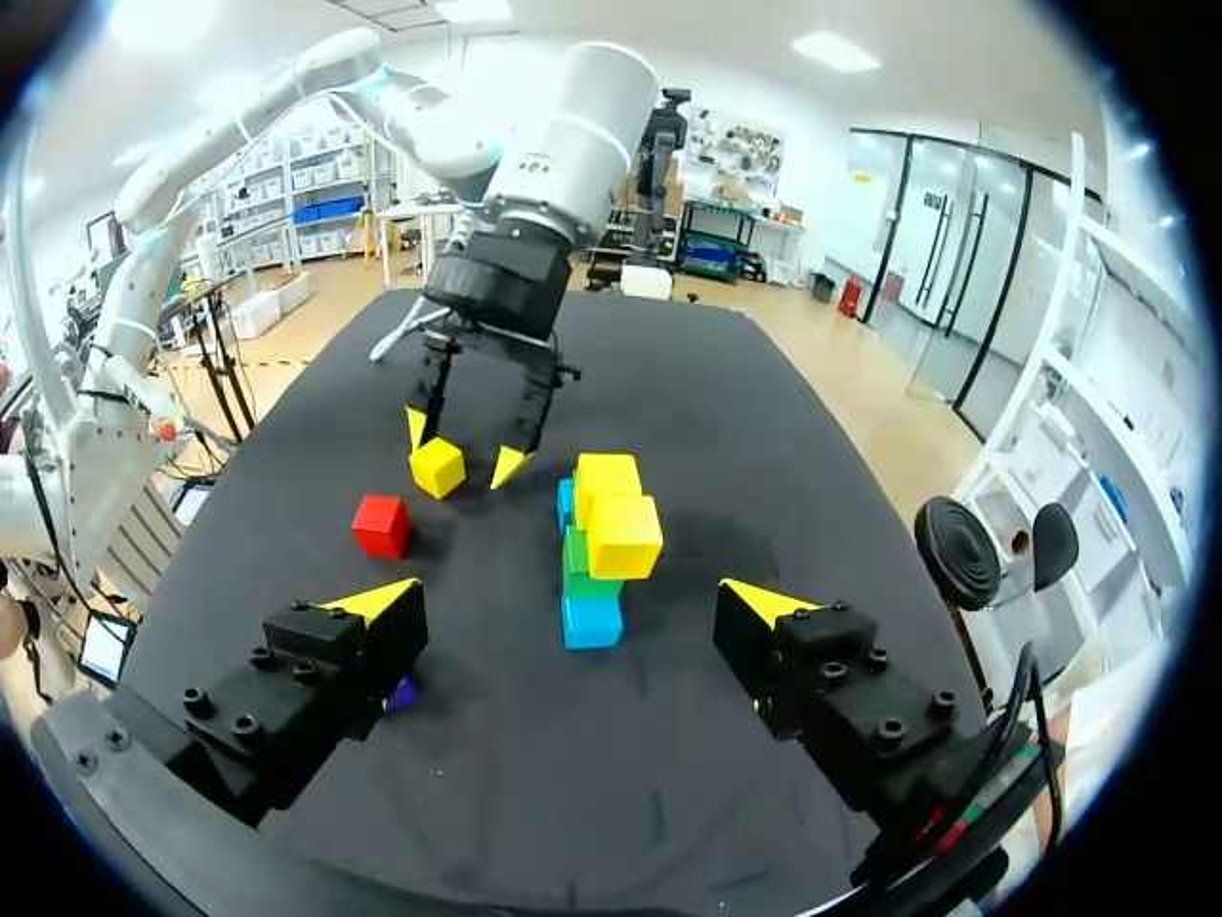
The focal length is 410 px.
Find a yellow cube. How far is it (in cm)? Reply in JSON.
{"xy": [625, 530], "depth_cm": 18.0}
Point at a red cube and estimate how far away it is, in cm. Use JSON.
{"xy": [379, 526], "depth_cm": 23.2}
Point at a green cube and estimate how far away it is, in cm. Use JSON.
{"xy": [579, 587], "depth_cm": 20.5}
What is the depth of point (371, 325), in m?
0.519
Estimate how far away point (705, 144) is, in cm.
329.7
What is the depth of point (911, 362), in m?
2.897
